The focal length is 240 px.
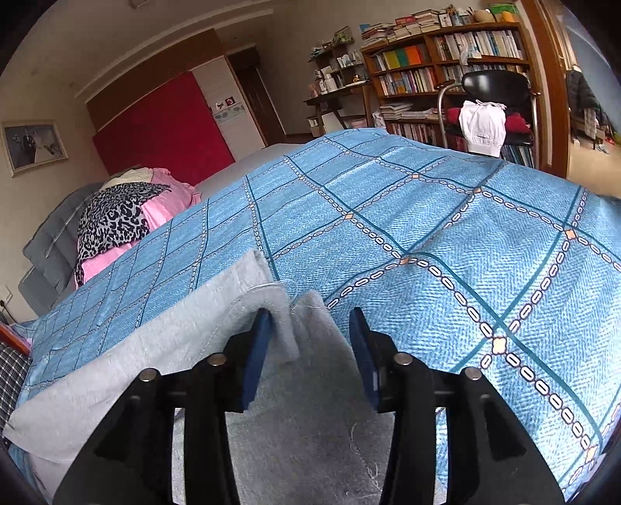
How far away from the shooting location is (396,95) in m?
1.80

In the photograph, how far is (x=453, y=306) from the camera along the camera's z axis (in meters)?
0.14

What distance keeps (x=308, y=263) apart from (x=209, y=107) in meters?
3.81

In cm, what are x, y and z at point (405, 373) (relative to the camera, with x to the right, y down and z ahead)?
(3.2, 4.0, 6.8)

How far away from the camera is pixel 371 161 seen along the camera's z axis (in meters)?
0.43

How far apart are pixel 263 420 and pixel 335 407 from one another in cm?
5.0

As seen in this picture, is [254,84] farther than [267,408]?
Yes

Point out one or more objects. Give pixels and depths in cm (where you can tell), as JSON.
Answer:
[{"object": "grey pants", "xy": [116, 373]}, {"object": "bookshelf", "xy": [446, 58]}, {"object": "blue cover", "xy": [465, 232], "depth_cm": 19.1}, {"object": "white garment", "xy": [481, 124], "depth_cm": 72.9}]

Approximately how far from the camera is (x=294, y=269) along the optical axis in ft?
0.92

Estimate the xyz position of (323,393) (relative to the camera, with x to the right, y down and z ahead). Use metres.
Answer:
(0.010, 0.084, 0.127)

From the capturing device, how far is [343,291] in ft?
0.71

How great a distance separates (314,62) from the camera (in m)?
2.62

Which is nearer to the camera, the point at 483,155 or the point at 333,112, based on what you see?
the point at 483,155

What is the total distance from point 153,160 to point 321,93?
2549 mm

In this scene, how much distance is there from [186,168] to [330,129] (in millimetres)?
2168

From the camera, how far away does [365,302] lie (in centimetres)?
19.0

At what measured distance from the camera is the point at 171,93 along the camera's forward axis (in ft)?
8.02

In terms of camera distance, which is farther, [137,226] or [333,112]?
[333,112]
